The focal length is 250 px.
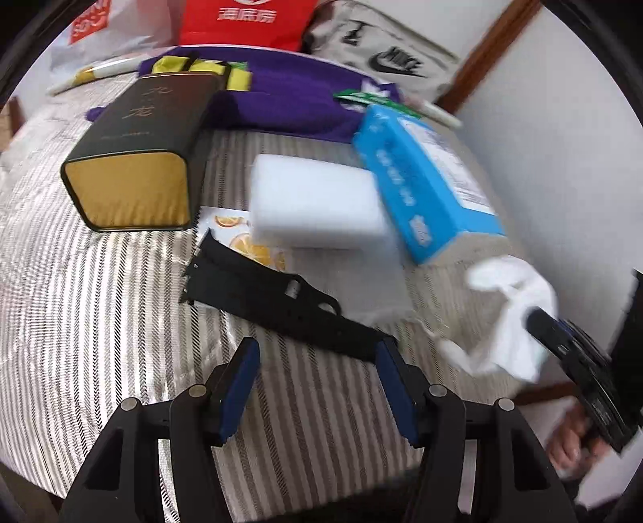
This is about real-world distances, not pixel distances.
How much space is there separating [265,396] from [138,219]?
127mm

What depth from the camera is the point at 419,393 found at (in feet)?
0.240

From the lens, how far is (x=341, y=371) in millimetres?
137

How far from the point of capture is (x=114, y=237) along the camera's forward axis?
0.117m

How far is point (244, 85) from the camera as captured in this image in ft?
0.610

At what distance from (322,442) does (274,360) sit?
0.180ft

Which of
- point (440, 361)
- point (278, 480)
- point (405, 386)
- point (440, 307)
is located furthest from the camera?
point (440, 307)

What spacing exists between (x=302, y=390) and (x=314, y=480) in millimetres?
56

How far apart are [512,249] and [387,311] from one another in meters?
0.309

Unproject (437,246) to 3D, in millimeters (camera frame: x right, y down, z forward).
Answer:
(87, -24, 162)

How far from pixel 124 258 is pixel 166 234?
3.2 centimetres

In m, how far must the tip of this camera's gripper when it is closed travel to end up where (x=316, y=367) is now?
0.016

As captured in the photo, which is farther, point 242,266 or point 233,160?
point 233,160

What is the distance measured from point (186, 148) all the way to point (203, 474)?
0.126 meters

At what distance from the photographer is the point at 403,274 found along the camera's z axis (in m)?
0.185

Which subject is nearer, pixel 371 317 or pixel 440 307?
pixel 371 317

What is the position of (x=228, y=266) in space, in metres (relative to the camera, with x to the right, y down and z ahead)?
(-0.051, -0.007, 0.134)

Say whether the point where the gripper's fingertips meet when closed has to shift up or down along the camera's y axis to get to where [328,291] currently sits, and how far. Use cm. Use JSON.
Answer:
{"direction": "up", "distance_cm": 2.7}

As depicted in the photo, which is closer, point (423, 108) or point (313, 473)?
point (313, 473)

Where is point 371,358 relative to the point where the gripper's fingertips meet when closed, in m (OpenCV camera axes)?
(0.033, 0.014, 0.014)

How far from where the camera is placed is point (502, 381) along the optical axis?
0.608ft

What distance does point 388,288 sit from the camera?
0.568ft

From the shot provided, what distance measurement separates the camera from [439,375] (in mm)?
160

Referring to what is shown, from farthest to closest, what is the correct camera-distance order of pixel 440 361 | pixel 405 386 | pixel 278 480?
pixel 440 361 → pixel 278 480 → pixel 405 386

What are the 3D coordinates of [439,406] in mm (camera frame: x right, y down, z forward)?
(39, 41, 65)

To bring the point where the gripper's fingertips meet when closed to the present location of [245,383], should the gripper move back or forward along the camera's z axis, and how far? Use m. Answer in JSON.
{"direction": "back", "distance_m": 0.041}

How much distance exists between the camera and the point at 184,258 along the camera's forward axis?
13.1 cm
